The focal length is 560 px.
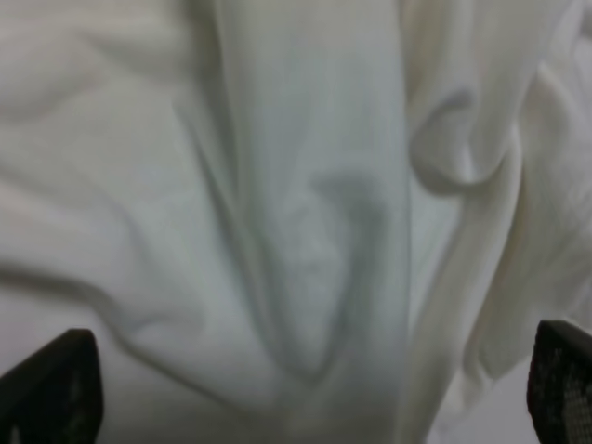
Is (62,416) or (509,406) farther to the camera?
(509,406)

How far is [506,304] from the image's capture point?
0.151m

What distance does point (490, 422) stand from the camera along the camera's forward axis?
165 millimetres

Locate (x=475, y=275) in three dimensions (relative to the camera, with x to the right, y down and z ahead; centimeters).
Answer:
(4.7, 1.4, 14.7)

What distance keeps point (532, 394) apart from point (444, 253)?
43 millimetres

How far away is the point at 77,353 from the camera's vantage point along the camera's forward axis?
0.351ft

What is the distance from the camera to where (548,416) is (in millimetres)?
113

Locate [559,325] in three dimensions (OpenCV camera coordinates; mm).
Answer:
(53, 21, 114)

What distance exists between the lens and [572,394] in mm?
104

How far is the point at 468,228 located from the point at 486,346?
3.3 centimetres

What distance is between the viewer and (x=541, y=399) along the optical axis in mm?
116

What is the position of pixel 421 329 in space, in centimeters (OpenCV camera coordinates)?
(3.4, 2.9, 15.0)

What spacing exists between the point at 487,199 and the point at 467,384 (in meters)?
0.051

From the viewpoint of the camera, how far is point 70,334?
0.368ft

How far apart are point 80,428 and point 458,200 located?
0.342ft

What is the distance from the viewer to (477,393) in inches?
6.08

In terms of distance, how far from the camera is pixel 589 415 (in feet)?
0.325
